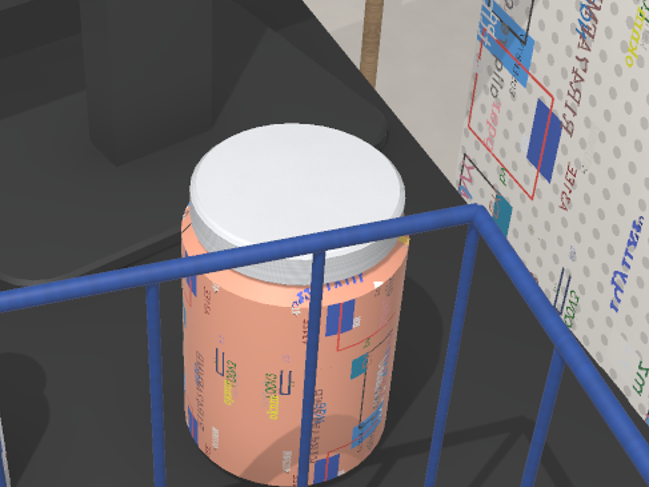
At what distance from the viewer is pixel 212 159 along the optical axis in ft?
1.464

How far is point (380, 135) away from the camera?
64.7cm

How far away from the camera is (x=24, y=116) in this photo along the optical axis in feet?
2.104

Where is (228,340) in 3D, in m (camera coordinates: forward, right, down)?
(0.441, -0.033, 0.033)

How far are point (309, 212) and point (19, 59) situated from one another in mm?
310

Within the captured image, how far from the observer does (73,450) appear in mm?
497

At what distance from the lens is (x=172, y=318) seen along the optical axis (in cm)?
55.4

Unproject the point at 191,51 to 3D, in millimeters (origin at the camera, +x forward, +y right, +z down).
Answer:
(604, -62, -90)

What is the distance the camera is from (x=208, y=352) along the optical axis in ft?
1.486

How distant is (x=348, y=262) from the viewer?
41.9 centimetres

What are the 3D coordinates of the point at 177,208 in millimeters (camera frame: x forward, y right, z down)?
(594, -68, -16)

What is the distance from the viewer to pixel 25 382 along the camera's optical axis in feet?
1.711

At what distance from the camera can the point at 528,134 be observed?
3.291 ft
